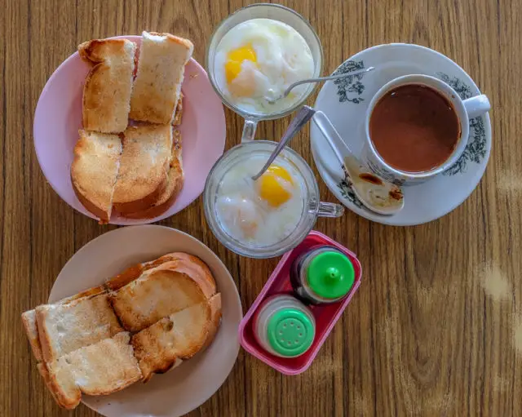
What's the z-distance of the glass of soft boiled egg at (263,201) from the camera? Report lengths in cm.

Looks like 66.7 centimeters.

Checking: how far is the pink round plate at (69,121) from my camera right now? Report lengths in cm.

I'd estimate 72.4 centimeters.

how far away is the pink plastic condiment holder at (318,312) from the point at (390,259)
Report lengths in cm.

Best guess: 8.6 centimeters.

What's the depth to the clear glass cup at (307,195)? Report lengths in cm.

Roughly 67.2 centimeters from the viewpoint.

Is the separation between the point at (425,161) and the camera under 36 centimeters?

Nope.

Between the grilled bread at (141,309) and the glass of soft boiled egg at (263,201), how far is it? Report lengths in cm.

Roughly 14.9 centimeters.

Can you estimate how far the clear glass cup at (307,195) is from the pink round plate at (69,121)? Report lengths in cm.

They're about 21.8 centimeters apart.

